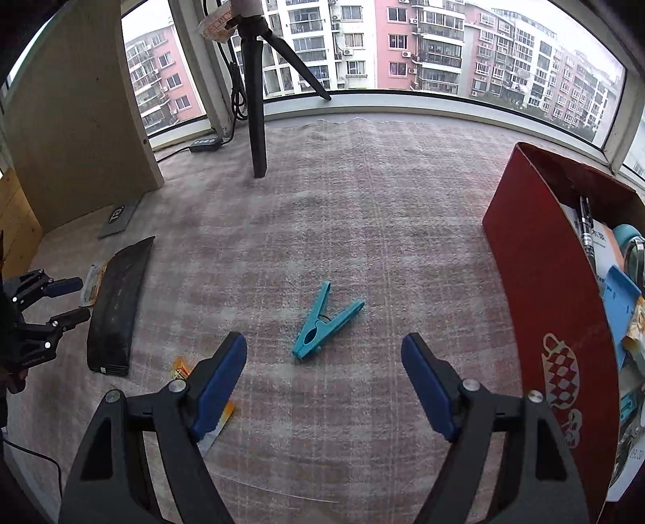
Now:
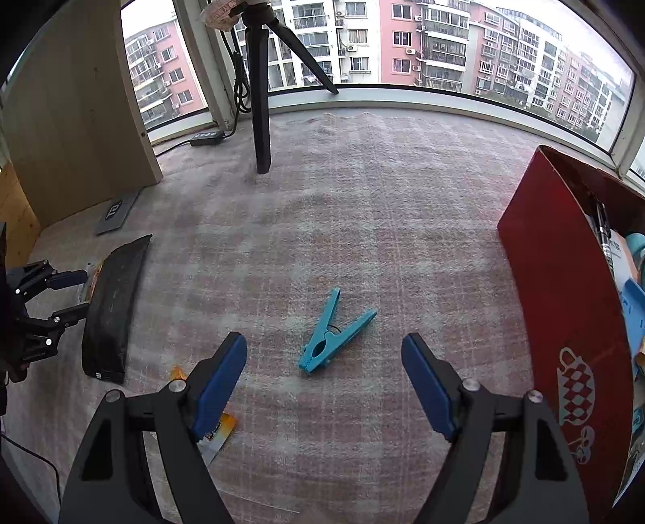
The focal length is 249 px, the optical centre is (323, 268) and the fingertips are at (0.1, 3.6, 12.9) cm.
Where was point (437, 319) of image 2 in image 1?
[423, 309]
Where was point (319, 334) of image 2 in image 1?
[310, 323]
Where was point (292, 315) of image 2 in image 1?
[286, 307]
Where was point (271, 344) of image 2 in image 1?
[267, 334]
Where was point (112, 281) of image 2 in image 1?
[117, 280]
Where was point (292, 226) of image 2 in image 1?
[286, 226]
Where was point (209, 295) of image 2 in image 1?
[210, 290]
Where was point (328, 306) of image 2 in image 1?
[319, 298]
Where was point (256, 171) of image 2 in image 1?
[253, 175]
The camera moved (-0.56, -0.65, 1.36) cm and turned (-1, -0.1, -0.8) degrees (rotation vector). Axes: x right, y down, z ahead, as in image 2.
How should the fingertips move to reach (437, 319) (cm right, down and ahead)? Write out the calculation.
Same point in image 1: (423, 309)
Lens distortion: too large to triangulate
Estimated depth: about 14.7 cm
Right of the camera: about 7.4 cm
Down from the camera: about 3.3 cm
Offset = (right, down, depth) - fingertips = (7.4, 3.3, 14.7) - (0.1, 3.6, 12.9) = (7.3, -0.3, 1.8) cm
Between the fingers? no
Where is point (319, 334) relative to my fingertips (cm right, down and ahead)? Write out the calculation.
Same point in image 1: (310, 323)
Lens distortion: small
Corrected for the turn = (310, 323) rotated by (1, 0.1, 0.8) degrees = (310, 318)
Shift in y = 318 - 334 = -16 px
Pixels from centre = 318 - 268 = 50 px
Depth = (focal length * move down - pixels from centre * move ahead) / shift = (249 * (-0.65) - 50 * 1.36) / (-16) = (-161.85 - 68) / (-16) = -229.85 / (-16) = 14.4 cm
Right of the camera = (x - centre x) * depth / focal length = (319 - 323) * 14.4 / 249 = -0.2 cm
Down from the camera = (y - centre y) * depth / focal length = (334 - 268) * 14.4 / 249 = 3.8 cm
Offset = (right, down, depth) - fingertips = (-0.2, 3.8, 14.4) - (0.1, 3.6, 12.9) = (-0.3, 0.2, 1.5) cm
Between the fingers? maybe
